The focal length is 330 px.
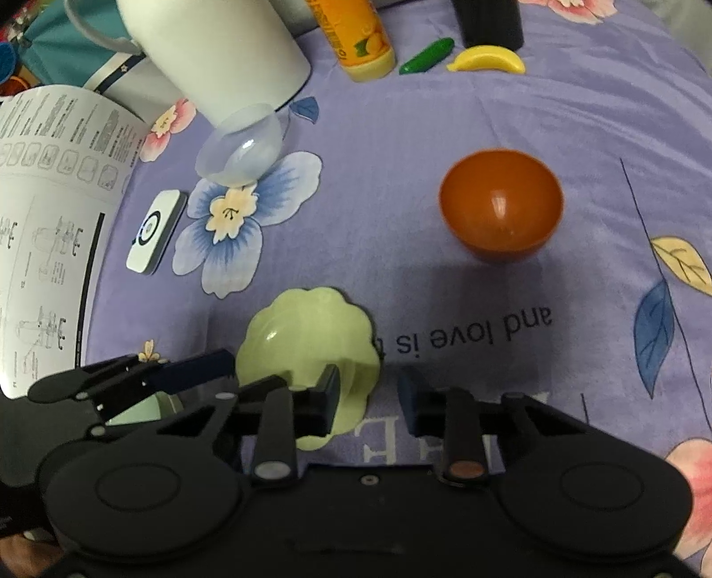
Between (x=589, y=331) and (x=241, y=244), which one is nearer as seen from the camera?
(x=589, y=331)

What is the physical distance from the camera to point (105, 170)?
379mm

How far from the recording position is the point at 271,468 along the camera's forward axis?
56 millimetres

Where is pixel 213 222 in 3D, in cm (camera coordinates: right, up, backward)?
(-14.7, 6.8, -28.4)

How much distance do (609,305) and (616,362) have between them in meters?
0.030

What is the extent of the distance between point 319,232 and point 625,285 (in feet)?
0.656

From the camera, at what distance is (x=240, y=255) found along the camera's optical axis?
0.253 metres

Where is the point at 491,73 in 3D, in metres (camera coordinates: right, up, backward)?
(0.104, 0.188, -0.220)

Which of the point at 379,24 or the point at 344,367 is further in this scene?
the point at 379,24

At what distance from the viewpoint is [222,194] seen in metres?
0.293

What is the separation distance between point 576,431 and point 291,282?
192 millimetres

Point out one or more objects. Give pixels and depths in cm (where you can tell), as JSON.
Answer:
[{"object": "orange bowl", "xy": [501, 202], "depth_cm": 17.3}, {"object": "printed sheet", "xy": [45, 222]}]

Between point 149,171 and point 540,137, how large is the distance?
1.649 feet

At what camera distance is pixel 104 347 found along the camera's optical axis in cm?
29.4

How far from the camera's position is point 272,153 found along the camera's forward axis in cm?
26.3

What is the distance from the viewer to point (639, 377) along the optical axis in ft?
0.401

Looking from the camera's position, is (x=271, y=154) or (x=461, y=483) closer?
(x=461, y=483)

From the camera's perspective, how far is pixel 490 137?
20.5 cm
